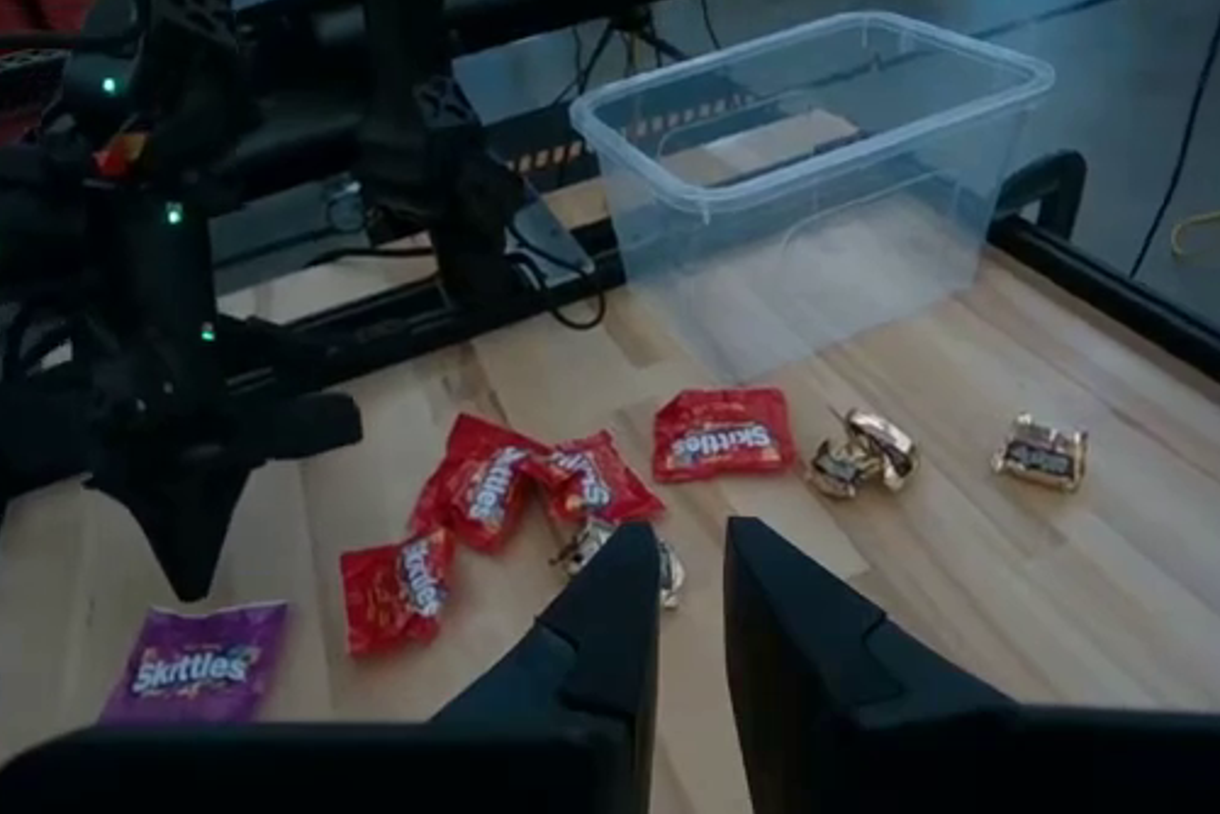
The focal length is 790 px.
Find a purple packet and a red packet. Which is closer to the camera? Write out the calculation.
Purple packet: at (200, 664), depth ≈ 40.1 cm
Red packet: at (724, 432), depth ≈ 47.4 cm
Depths: 40.1 < 47.4
Closer: purple packet
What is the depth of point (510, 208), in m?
0.552
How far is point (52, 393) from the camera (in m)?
0.334
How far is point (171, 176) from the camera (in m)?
0.363
